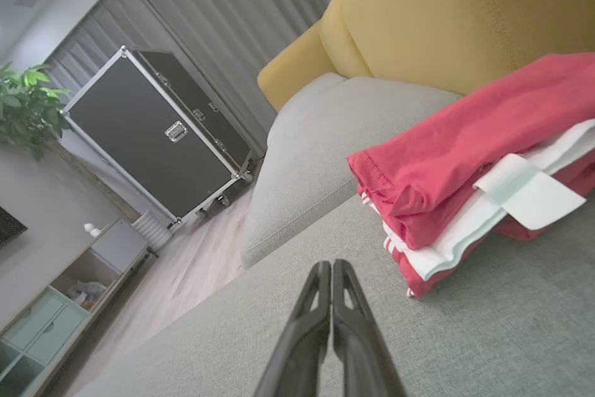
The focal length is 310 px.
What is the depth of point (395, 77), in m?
1.03
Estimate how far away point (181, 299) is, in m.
1.69
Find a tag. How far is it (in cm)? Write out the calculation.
Pixel: (529, 194)
Edge pixels: (513, 217), (543, 172)
Size in the image = sqrt((543 - 513)**2 + (217 - 172)**2) = 54 px
Real size ~ 2.8 cm
Depth = focal length * real size / size in the image = 310 * 2.8 / 54 = 16.1 cm
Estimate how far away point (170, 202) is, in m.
2.59
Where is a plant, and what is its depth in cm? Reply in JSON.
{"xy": [19, 103], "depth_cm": 231.0}
